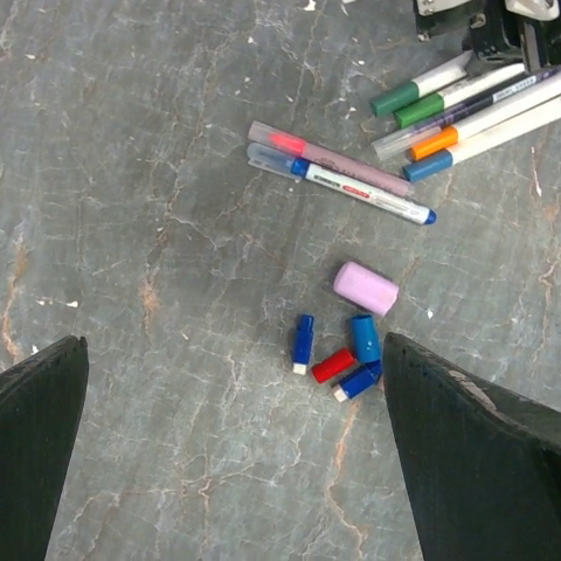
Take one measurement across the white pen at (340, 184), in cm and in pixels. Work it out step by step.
True size ~ 13.4 cm
Edge pixels: (246, 151), (435, 217)
Size in the image = sqrt((435 - 246)**2 + (217 - 151)**2) = 200 px
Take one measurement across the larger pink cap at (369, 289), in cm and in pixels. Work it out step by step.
True size ~ 4.1 cm
Edge pixels: (338, 274), (394, 302)
Size in the image = sqrt((394 - 338)**2 + (302 - 274)**2) = 63 px
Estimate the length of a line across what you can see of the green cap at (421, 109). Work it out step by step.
True size ~ 3.3 cm
Edge pixels: (396, 122), (442, 99)
Size in the image = sqrt((442 - 396)**2 + (122 - 99)**2) = 51 px
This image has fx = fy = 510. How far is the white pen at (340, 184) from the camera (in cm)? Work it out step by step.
Depth = focal length * true size / size in the image = 510 * 13.4 / 200 = 34.2 cm
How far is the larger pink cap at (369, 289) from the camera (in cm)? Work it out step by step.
Depth = focal length * true size / size in the image = 510 * 4.1 / 63 = 33.2 cm
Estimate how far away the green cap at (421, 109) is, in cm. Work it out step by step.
Depth = focal length * true size / size in the image = 510 * 3.3 / 51 = 33.0 cm
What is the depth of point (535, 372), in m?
0.354
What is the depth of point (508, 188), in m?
0.343
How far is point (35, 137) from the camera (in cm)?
36.0
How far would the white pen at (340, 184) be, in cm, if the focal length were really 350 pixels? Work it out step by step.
Depth = focal length * true size / size in the image = 350 * 13.4 / 200 = 23.4 cm
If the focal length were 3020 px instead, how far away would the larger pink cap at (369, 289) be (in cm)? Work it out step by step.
Depth = focal length * true size / size in the image = 3020 * 4.1 / 63 = 196.5 cm
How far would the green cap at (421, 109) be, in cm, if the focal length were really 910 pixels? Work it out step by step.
Depth = focal length * true size / size in the image = 910 * 3.3 / 51 = 58.9 cm
